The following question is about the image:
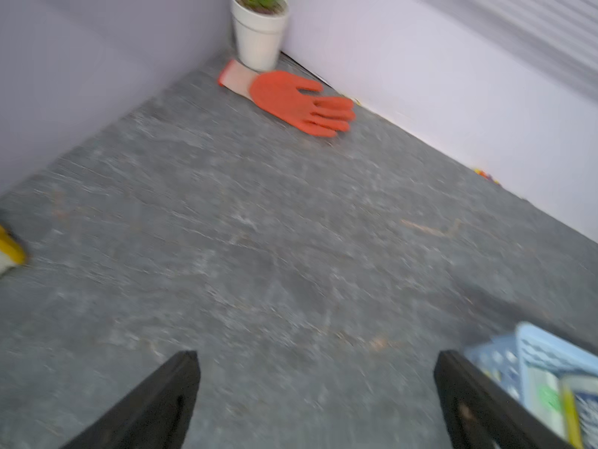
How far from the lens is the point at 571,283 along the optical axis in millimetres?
388

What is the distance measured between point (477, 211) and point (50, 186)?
23.50 inches

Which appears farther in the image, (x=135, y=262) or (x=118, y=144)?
(x=118, y=144)

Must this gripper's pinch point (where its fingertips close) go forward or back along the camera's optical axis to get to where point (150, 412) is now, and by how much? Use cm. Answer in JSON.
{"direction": "back", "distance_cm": 3.0}

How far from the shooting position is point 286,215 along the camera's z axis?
33.6 centimetres

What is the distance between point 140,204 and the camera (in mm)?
301

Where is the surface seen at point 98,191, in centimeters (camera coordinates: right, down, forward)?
(-22.8, -3.5, 29.7)

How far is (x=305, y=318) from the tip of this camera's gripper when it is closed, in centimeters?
18.9

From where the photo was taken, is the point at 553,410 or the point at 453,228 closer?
the point at 553,410

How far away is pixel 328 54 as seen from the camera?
1.512ft

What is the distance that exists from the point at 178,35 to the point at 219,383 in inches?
17.77

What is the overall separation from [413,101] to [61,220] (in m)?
0.537

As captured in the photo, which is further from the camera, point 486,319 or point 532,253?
point 532,253

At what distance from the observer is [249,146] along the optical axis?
379 millimetres

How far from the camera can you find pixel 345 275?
31.3 centimetres

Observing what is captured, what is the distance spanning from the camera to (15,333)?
0.223 meters

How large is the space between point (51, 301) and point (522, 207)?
68.5 cm

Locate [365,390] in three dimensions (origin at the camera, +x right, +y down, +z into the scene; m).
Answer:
(0.069, 0.160, 0.257)

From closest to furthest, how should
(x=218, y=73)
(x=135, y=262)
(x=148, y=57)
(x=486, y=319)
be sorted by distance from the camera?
(x=135, y=262), (x=486, y=319), (x=148, y=57), (x=218, y=73)

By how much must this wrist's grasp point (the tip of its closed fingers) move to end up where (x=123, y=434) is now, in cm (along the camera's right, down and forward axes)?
(-4.2, -0.7, -3.9)

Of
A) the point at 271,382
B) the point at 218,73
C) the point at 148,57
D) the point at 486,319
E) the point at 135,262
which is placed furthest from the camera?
the point at 218,73

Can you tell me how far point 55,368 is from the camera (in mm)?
218

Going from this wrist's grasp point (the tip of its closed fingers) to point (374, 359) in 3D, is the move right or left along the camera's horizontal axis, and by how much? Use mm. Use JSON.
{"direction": "right", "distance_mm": 78}

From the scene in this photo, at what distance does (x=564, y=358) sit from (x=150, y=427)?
374mm

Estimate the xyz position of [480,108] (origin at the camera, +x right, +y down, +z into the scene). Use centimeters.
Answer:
(31.3, -18.7, 41.5)

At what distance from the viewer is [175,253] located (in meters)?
0.283

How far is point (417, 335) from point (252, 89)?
1.371 ft
